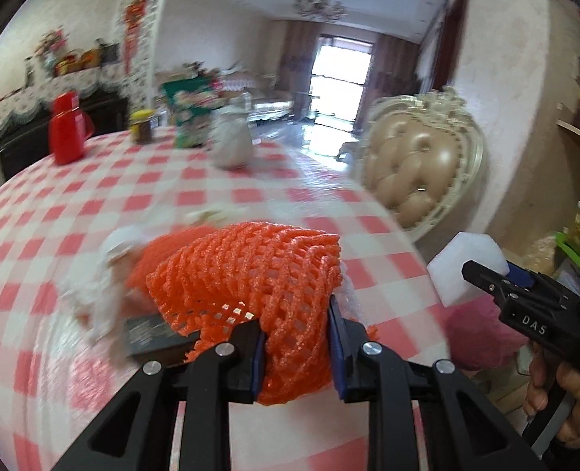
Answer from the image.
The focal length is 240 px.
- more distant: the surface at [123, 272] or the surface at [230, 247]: The surface at [123, 272]
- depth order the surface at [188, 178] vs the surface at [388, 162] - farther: The surface at [388, 162]
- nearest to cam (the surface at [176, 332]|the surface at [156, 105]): The surface at [176, 332]
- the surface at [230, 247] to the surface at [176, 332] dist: 12 cm
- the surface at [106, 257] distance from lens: 19 cm
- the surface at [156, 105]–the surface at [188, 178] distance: 242 cm
